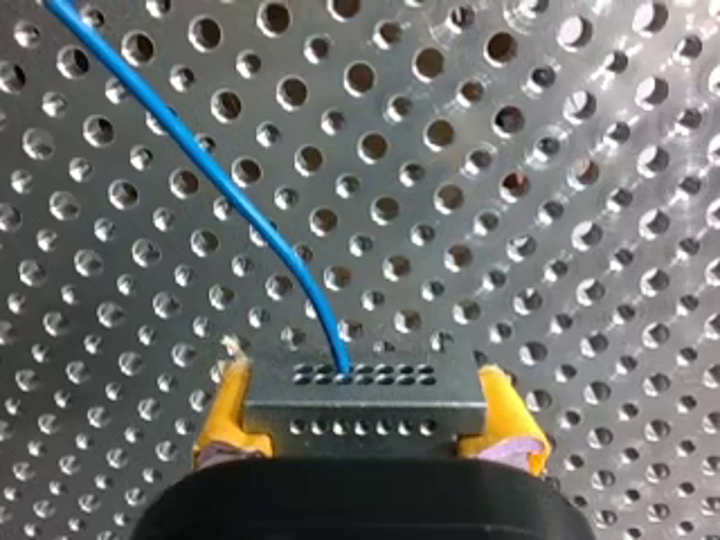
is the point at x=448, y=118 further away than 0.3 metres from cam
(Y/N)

N

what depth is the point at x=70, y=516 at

Roughly 27.4 centimetres

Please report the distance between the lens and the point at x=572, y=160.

Roughly 20.4 centimetres

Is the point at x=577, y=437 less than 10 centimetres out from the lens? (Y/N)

N

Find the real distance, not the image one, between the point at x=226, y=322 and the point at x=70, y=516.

Roughly 11.7 centimetres

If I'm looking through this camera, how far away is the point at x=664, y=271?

Roughly 21.8 centimetres

